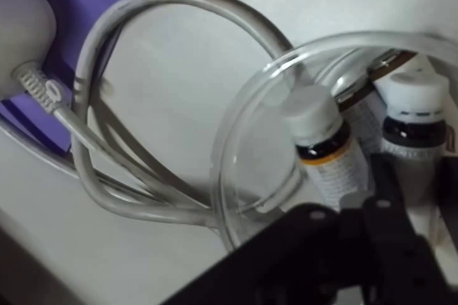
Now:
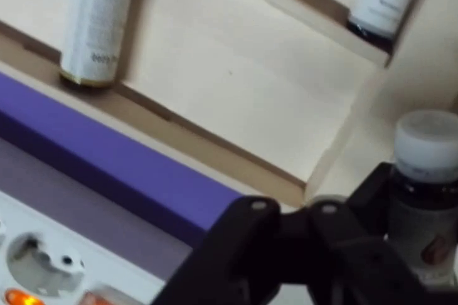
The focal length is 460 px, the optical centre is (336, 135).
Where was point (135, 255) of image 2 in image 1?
out of view
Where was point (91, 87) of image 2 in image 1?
out of view
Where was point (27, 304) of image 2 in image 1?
out of view
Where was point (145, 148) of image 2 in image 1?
out of view
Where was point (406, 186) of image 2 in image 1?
moved
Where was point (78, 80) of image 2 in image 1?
out of view
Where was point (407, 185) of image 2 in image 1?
moved
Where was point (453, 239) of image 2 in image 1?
moved
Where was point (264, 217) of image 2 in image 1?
on the gripper
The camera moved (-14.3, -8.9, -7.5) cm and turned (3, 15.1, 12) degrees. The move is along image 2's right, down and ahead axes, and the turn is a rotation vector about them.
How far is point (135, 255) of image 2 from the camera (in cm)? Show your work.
Same point in image 1: out of view, so can't triangulate
Depth ≈ 24.4 cm
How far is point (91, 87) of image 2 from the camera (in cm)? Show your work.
Same point in image 1: out of view, so can't triangulate
Depth ≈ 22.9 cm
